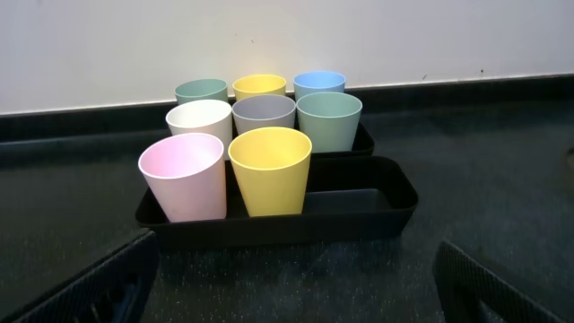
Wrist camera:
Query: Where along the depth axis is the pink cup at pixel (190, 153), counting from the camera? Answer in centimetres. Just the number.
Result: 29.1
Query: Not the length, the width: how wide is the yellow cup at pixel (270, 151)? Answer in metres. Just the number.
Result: 0.063
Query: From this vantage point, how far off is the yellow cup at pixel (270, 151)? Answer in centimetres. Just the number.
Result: 29.4
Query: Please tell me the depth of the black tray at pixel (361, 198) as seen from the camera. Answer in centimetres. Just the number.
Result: 32.2
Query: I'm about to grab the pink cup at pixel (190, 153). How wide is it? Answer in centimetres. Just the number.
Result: 6.5
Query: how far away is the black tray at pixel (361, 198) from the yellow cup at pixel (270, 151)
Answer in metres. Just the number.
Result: 0.116
